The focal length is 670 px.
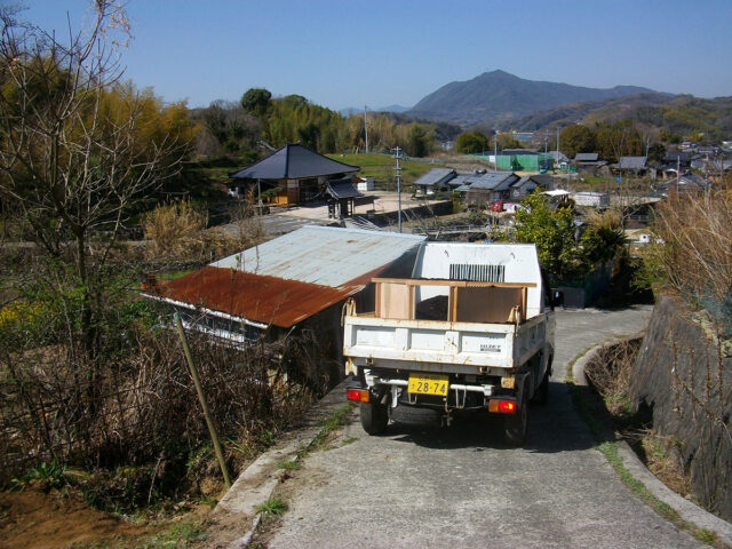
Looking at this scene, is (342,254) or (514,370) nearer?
(514,370)

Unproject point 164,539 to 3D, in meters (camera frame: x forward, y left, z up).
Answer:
(5.28, 1.60, -2.10)

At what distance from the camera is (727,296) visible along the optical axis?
7.89 m

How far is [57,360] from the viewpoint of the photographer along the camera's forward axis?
21.9 ft

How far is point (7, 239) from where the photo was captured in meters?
10.5

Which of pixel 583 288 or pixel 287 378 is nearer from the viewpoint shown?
pixel 287 378

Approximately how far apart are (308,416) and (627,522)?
3902mm

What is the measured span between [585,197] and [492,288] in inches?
1677

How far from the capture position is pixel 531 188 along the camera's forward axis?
167 ft

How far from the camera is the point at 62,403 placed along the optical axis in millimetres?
6332

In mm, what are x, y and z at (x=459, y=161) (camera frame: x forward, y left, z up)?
(78875, -11042, 13345)

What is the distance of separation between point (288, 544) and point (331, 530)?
0.38m

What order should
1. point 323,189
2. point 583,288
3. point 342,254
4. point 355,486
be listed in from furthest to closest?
point 323,189 > point 583,288 > point 342,254 > point 355,486

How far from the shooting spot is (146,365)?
271 inches

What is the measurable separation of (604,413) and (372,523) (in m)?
5.26

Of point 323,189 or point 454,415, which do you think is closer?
point 454,415

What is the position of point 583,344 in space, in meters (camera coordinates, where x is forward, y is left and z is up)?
(15.23, -4.98, -1.61)

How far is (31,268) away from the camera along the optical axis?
7.87m

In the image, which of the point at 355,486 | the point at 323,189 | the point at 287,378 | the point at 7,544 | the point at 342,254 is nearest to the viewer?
the point at 7,544

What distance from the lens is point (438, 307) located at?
8117 millimetres

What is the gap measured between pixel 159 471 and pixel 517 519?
3495 millimetres

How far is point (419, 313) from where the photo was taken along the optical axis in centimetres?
805

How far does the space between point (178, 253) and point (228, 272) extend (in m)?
13.8
